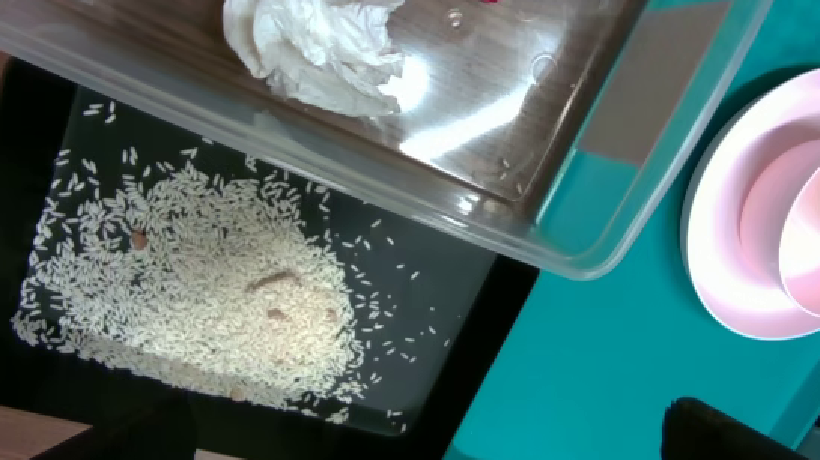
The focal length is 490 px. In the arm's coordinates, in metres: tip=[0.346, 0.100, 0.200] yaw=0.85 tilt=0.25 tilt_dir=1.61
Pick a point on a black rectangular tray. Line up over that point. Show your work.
Black rectangular tray: pixel (17, 376)
Going straight down, the gripper lands at: (367, 204)
Gap right in the picture ≈ -0.202 m
Gap up in the picture ≈ -0.093 m
Picture right, in the arm's axes = (cos(yaw), sin(yaw)) = (cos(0.85), sin(0.85)) = (0.660, 0.751)
Picture up, in the arm's axes = (-sin(yaw), cos(yaw)) = (-0.751, 0.660)
Move = gap right × picture right + gap up × picture up = -0.202 × (0.660, 0.751) + (-0.093) × (-0.751, 0.660) = (-0.063, -0.213) m
New position = tip + move = (0.346, 0.100) + (-0.063, -0.213) = (0.283, -0.113) m
Length of the move = √((-0.063)² + (-0.213)²) = 0.222 m
Lined up before moving (within 0.02 m)? 0.222 ≥ 0.02, so no
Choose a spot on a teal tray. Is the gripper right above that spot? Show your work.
Teal tray: pixel (619, 348)
Going straight down, the gripper lands at: (367, 204)
Gap right in the picture ≈ 0.176 m
Gap up in the picture ≈ -0.110 m
Picture right, in the arm's axes = (cos(yaw), sin(yaw)) = (cos(0.85), sin(0.85)) = (0.660, 0.751)
Picture up, in the arm's axes = (-sin(yaw), cos(yaw)) = (-0.751, 0.660)
Move = gap right × picture right + gap up × picture up = 0.176 × (0.660, 0.751) + (-0.110) × (-0.751, 0.660) = (0.199, 0.060) m
New position = tip + move = (0.346, 0.100) + (0.199, 0.060) = (0.545, 0.160) m
Length of the move = √(0.199² + 0.060²) = 0.208 m
Lined up (within 0.02 m)? 0.208 ≥ 0.02, so no
